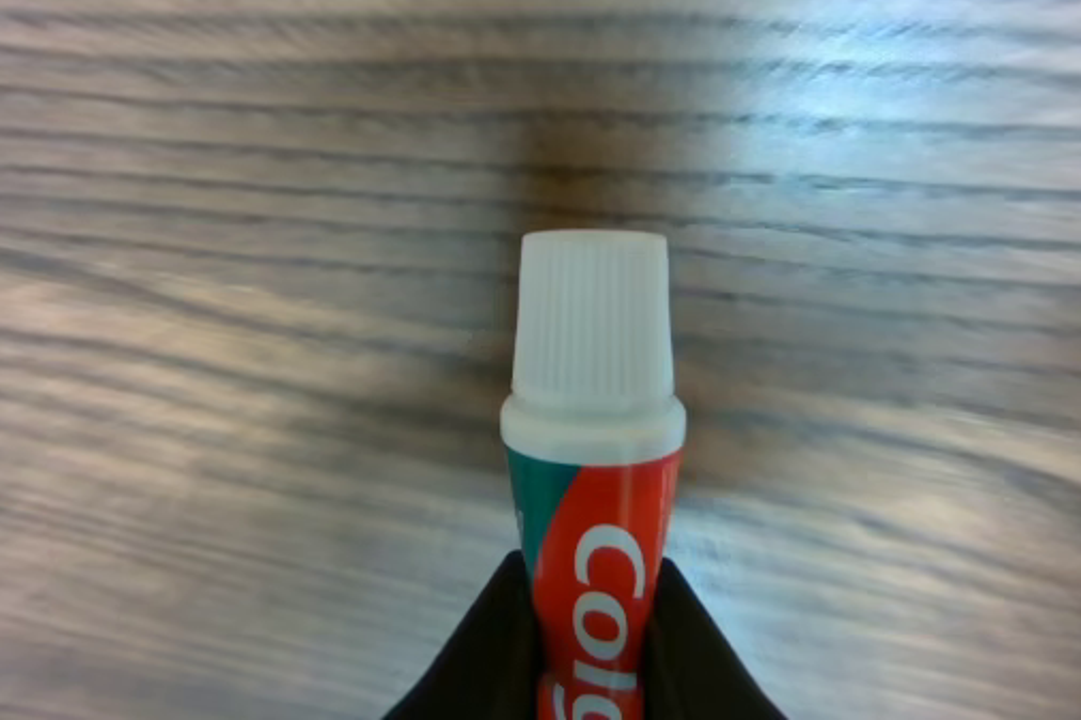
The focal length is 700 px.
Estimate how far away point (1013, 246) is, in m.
0.098
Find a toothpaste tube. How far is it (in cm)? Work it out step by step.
Location: (590, 421)
Edge pixels: (511, 475), (676, 475)
Size in pixels = 676 - 511 = 165 px
Physical size ≈ 1.8 cm
Depth = focal length · physical size / size in pixels = 700 · 1.8 / 165 = 7.6 cm
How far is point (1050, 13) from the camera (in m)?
0.091
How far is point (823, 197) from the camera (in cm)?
9.8
